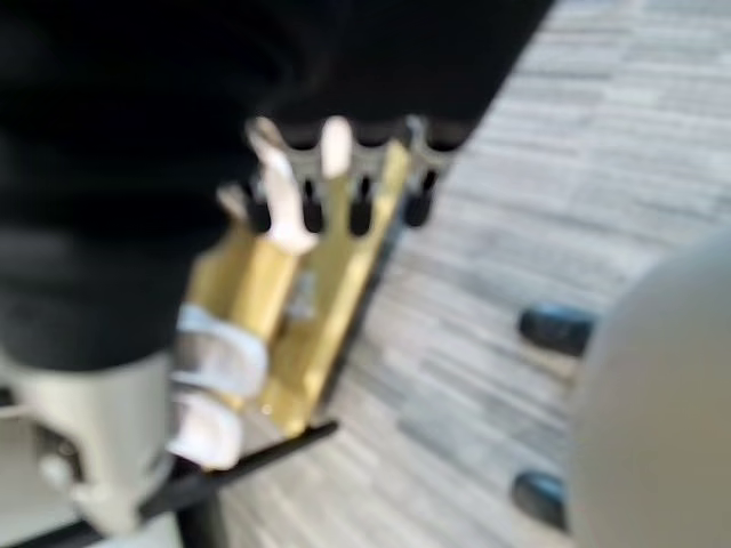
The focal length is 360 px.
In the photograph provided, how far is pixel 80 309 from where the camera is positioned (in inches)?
3.49

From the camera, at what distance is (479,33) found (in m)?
0.067

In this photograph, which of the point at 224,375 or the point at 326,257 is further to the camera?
the point at 326,257

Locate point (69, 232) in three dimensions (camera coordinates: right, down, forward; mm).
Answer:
(-56, -12, 72)

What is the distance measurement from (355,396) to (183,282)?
0.640 meters

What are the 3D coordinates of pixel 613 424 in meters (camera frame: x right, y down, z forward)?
(0.136, 0.068, 0.185)

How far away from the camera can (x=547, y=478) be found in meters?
0.519

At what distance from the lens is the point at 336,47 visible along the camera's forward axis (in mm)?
64

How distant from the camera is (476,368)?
23.17 inches

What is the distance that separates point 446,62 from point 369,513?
751 millimetres

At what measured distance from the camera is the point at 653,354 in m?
0.175

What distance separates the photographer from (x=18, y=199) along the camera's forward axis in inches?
2.59

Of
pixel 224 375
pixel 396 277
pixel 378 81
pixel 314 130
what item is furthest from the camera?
pixel 396 277

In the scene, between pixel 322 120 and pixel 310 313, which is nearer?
pixel 322 120

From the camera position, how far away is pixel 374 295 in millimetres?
701

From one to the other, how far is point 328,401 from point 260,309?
33.2cm

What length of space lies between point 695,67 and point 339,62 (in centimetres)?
68.2

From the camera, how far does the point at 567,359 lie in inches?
20.70

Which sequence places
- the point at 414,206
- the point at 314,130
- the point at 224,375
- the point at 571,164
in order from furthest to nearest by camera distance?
the point at 571,164 > the point at 224,375 > the point at 414,206 > the point at 314,130

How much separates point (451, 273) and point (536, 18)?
1.889 feet

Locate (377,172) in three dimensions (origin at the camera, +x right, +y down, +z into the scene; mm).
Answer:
(11, -45, 137)

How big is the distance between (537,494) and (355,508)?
332 mm

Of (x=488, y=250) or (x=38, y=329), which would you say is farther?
(x=488, y=250)
